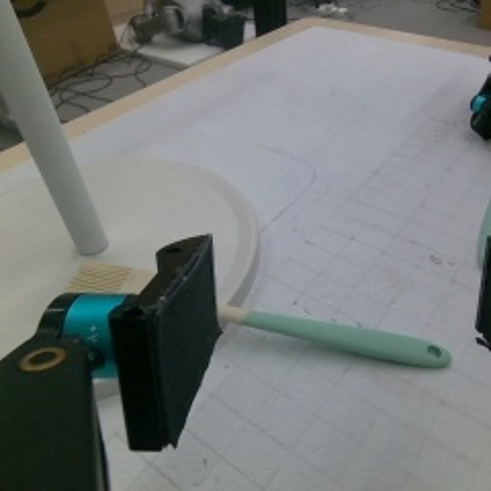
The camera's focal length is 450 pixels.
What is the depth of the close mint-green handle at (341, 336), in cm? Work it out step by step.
Real span ≈ 10.6 cm
Opposite edges: (247, 316), (449, 359)
Span in pixels = √((449 − 247)² + (359 − 316)²) = 207 px
Distance from the camera = focal length × real span / span in pixels = 450 × 10.6 / 207 = 23.0 cm
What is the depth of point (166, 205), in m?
0.313
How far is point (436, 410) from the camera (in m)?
0.209
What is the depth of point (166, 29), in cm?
235.3
